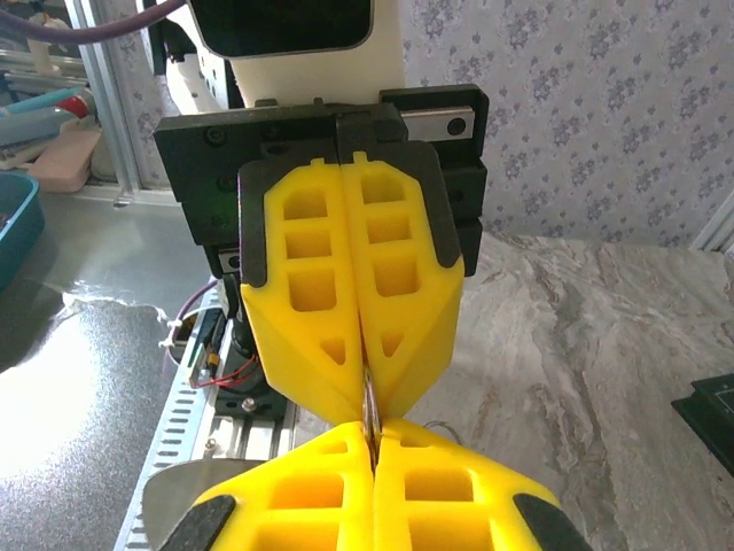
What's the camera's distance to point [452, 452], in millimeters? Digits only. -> 76
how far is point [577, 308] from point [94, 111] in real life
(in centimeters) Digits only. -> 91.7
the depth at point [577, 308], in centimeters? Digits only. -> 62.3
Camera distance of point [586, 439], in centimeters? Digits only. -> 47.0
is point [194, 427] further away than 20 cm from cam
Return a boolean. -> True
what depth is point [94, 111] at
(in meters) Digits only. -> 0.846
